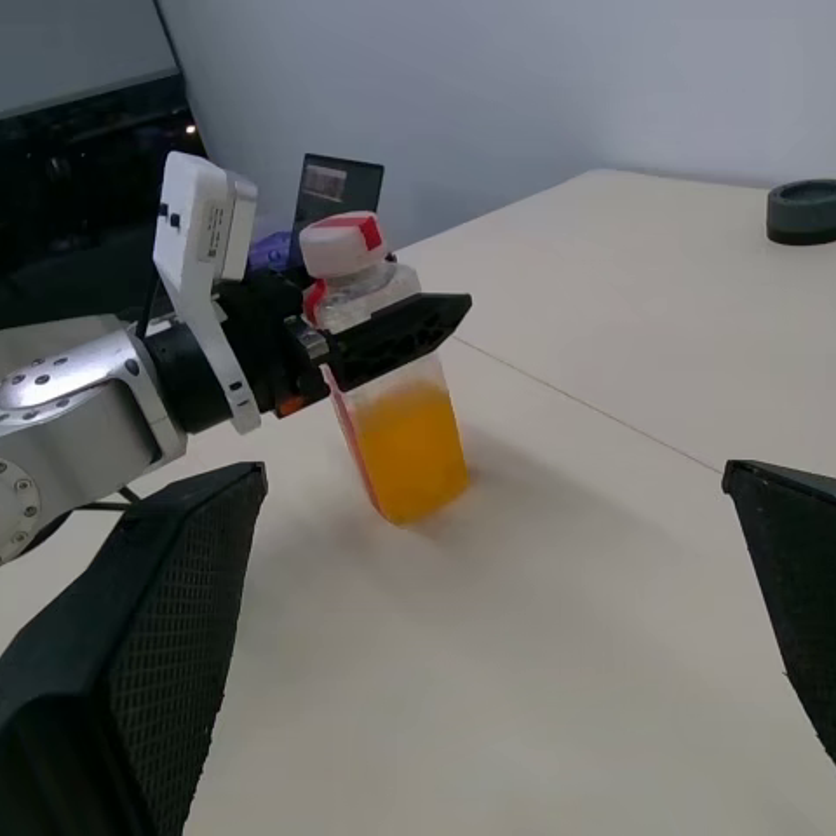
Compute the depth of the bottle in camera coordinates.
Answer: About 347 mm.
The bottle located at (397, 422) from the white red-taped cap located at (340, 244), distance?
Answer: About 98 mm.
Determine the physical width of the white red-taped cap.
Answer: About 35 mm.
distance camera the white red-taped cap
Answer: About 287 mm.
